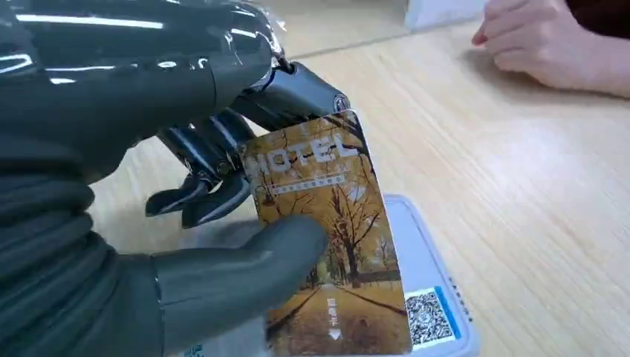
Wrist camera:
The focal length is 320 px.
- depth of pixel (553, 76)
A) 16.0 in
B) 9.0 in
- B
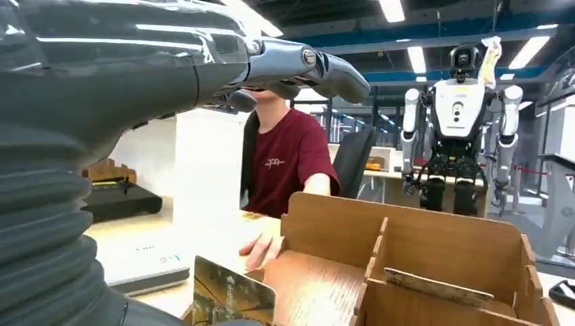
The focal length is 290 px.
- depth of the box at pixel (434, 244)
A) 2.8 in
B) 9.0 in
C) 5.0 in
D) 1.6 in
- B
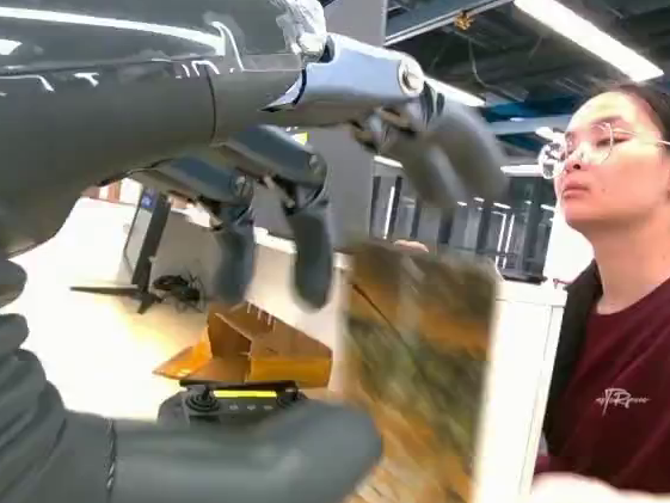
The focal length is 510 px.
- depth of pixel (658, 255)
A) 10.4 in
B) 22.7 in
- B
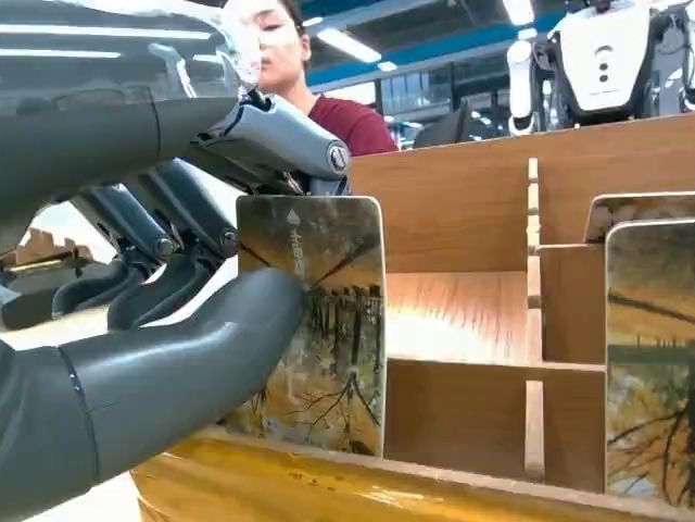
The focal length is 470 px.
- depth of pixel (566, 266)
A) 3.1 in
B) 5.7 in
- B
